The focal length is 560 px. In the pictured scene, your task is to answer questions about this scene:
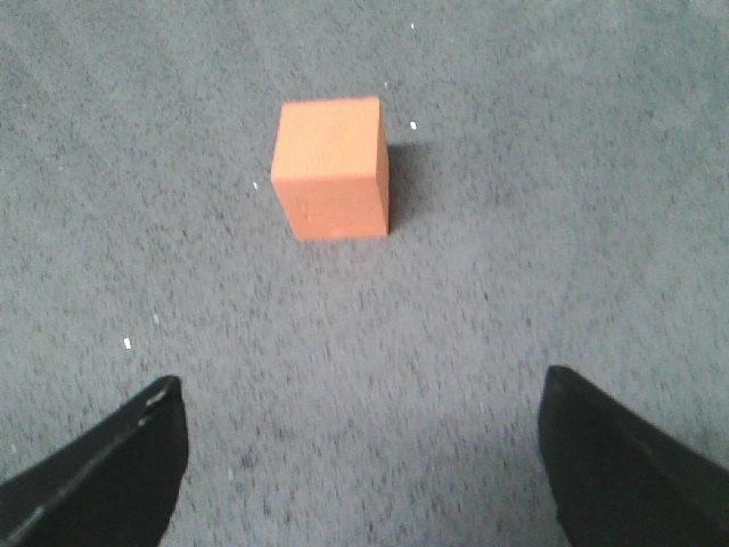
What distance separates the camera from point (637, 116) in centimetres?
37.9

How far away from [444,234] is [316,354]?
110 millimetres

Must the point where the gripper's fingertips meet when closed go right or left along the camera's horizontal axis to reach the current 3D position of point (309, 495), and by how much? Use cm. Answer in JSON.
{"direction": "left", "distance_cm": 2.9}

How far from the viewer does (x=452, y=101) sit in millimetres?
411

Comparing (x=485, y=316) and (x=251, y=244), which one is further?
(x=251, y=244)

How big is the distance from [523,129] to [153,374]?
28.7 centimetres

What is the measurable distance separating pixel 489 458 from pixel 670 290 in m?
0.138

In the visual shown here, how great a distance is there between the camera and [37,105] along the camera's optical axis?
47.9cm

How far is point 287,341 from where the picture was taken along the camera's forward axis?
0.328 meters

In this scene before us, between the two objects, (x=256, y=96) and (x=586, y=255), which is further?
(x=256, y=96)

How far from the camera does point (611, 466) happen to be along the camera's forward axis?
0.086 m

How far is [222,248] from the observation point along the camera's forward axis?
14.59 inches

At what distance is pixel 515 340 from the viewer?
308 mm

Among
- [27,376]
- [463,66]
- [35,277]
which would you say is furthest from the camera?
[463,66]

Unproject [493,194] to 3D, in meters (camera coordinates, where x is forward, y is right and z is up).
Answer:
(0.362, 0.086, 0.043)

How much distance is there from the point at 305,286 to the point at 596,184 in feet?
0.634

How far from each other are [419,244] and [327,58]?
198 millimetres

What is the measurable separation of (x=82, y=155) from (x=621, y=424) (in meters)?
0.446

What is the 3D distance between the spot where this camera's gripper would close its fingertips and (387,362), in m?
0.198

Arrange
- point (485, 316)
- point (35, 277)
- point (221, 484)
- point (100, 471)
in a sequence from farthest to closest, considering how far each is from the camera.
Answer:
point (35, 277)
point (485, 316)
point (221, 484)
point (100, 471)

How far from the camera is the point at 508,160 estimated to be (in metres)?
0.375

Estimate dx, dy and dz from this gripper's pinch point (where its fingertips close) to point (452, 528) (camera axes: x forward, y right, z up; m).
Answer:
(0.148, 0.040, -0.093)

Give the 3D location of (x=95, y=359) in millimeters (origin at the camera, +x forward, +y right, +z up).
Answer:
(341, -160, -60)

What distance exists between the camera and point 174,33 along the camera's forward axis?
50.5cm

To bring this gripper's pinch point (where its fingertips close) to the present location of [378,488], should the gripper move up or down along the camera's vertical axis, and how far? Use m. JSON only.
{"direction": "down", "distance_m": 0.080}

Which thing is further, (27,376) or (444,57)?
(444,57)

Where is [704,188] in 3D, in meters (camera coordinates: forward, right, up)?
(0.342, 0.207, 0.043)
